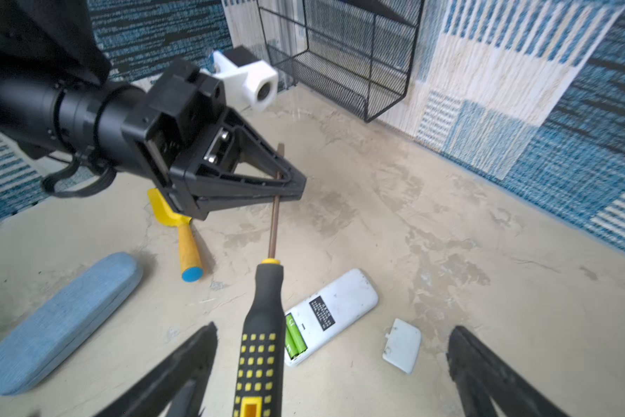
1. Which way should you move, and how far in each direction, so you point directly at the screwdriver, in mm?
38 millimetres to the left and 50 millimetres down
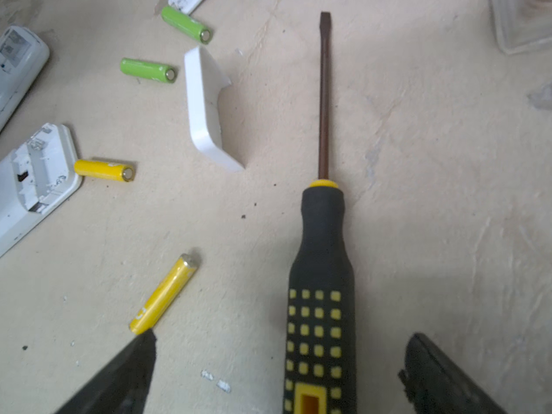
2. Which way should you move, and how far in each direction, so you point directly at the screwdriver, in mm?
14 millimetres to the right and 15 millimetres down
